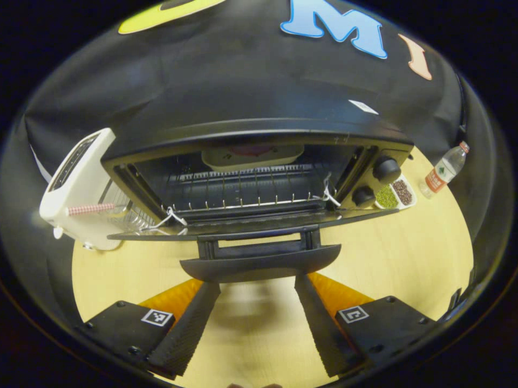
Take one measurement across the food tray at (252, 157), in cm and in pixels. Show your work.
Physical size ≈ 16.0 cm
Edge pixels: (203, 161), (303, 150)
Apparent size = √((303 − 203)² + (161 − 150)²) = 101 px
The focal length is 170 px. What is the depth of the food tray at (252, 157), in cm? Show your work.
Depth = focal length × physical size ÷ apparent size = 170 × 16.0 ÷ 101 = 26.9 cm
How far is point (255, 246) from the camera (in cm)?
11.5
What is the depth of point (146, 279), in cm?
20.9
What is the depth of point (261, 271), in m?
0.105
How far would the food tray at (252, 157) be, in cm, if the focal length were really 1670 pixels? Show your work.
Depth = focal length × physical size ÷ apparent size = 1670 × 16.0 ÷ 101 = 264.6 cm
